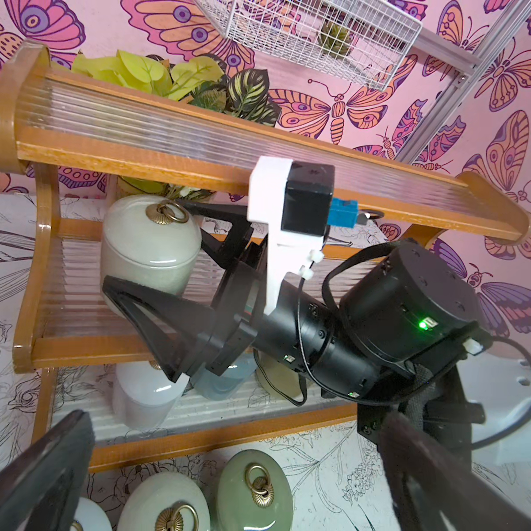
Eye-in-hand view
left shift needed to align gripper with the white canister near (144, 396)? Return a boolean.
True
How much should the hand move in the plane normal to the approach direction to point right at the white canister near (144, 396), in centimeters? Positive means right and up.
(-8.8, -14.4)
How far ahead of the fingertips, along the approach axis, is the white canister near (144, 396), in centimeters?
13.3
